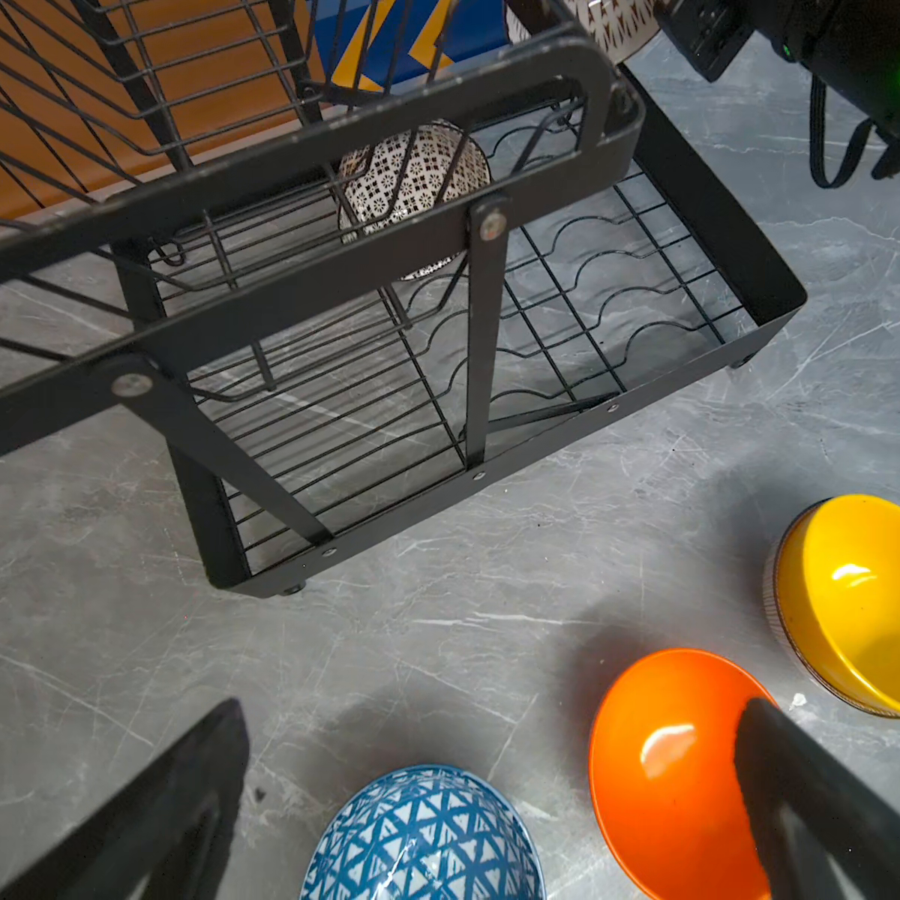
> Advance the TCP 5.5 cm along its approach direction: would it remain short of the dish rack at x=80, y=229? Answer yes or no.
No
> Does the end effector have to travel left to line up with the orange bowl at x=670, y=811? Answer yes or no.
No
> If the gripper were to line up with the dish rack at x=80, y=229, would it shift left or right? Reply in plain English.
Aligning the TCP with the dish rack at x=80, y=229 requires a shift to the left.
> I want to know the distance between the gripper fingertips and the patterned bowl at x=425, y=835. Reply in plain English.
Measured at the fingertips, my distance to the patterned bowl at x=425, y=835 is 24.8 cm.
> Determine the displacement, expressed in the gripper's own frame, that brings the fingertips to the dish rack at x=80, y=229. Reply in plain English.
Measured from the fingertips in the gripper's own frame, the dish rack at x=80, y=229 lies 7.5 cm to the left, 7.9 cm up and 3.5 cm forward.
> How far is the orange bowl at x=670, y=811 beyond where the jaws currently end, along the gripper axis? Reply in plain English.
Measured along the approach axis, the fingertips are short of the orange bowl at x=670, y=811 by 10.2 cm.
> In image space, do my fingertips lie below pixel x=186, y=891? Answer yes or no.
No.
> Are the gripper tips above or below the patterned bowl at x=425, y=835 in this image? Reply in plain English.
The gripper tips appear above the patterned bowl at x=425, y=835 in the image.
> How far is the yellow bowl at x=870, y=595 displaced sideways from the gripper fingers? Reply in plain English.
The lateral move that lines the hand up with the yellow bowl at x=870, y=595 is 23.3 cm to the right.
